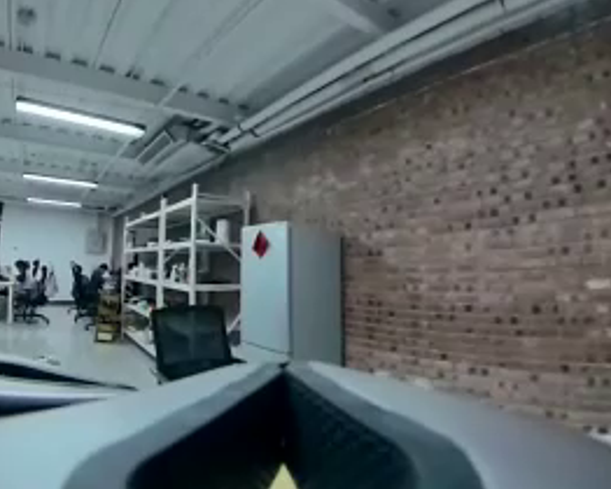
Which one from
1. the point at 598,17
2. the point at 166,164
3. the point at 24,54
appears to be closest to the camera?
the point at 598,17

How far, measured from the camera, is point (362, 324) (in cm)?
244.7

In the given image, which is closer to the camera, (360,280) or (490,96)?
(490,96)

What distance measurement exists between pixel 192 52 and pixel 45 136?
2.559 m

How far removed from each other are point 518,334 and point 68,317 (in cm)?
666.1

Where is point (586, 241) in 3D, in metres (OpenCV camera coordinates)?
(1.328, 0.025, 1.435)

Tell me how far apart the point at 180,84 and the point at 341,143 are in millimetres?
1410

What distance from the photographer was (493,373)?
176.9 cm

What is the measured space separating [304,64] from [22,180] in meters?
4.698

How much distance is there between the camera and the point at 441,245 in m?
2.018

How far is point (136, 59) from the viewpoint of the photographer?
234.6 centimetres

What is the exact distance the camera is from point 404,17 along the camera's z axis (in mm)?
2007

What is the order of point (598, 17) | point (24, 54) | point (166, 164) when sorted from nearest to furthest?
point (598, 17), point (24, 54), point (166, 164)

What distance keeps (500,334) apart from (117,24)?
3028 mm

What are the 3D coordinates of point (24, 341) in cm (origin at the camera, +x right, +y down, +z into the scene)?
(-365.8, 140.1, 389.2)

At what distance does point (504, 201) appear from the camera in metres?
1.737

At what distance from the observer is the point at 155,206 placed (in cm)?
486.7

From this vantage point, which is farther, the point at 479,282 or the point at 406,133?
the point at 406,133

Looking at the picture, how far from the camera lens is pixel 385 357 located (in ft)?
7.533

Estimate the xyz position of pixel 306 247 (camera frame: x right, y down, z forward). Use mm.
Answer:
(8, 25, 2291)

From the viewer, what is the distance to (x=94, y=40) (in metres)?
2.045

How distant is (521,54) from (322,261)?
5.803ft

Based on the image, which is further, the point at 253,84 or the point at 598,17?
the point at 253,84
